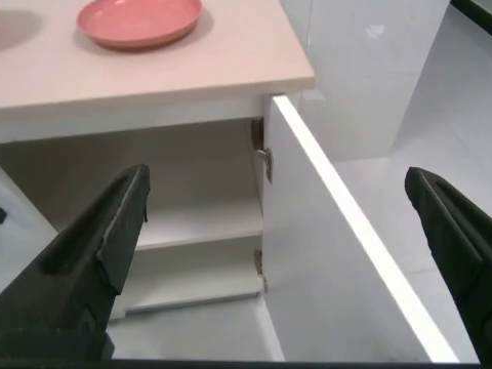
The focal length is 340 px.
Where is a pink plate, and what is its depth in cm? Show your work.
Pixel: (125, 24)
Edges: (78, 24), (194, 24)
Size in pixels = 194 - 78 = 116 px
Actual size ~ 15.1 cm
Distance = focal length * actual size / size in pixels = 340 * 15.1 / 116 = 44.3 cm
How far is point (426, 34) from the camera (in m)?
1.026
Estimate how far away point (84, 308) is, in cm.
7.5
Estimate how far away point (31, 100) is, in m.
0.381
